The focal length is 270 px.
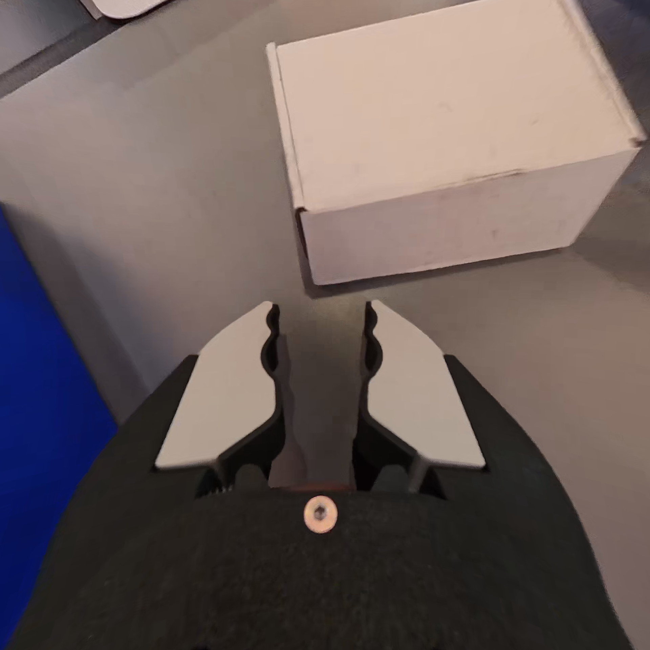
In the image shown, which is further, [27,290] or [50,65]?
[50,65]

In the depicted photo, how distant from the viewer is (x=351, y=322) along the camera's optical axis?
0.16m

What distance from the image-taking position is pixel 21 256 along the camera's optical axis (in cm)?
18.3

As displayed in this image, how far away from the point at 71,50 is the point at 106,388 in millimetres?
292

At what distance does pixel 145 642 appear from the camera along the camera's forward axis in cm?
3.6

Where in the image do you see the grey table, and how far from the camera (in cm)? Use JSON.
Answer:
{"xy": [176, 176], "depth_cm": 19.6}

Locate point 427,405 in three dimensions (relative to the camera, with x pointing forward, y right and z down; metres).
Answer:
(0.074, 0.028, 0.022)

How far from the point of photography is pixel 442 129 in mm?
125

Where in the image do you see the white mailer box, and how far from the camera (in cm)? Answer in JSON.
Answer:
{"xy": [453, 116], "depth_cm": 12.6}

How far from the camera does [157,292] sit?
0.580ft

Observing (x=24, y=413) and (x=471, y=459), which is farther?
(x=24, y=413)

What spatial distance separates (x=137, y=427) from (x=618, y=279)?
242mm

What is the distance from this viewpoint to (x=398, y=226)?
5.30 inches

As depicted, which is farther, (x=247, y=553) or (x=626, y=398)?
(x=626, y=398)

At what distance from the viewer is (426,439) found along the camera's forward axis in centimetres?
6.6

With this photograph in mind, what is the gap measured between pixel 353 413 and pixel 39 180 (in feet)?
0.93

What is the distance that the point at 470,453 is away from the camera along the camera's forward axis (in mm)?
63

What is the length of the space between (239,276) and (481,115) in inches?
5.96

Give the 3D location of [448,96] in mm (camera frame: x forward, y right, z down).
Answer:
(129, 58, -108)
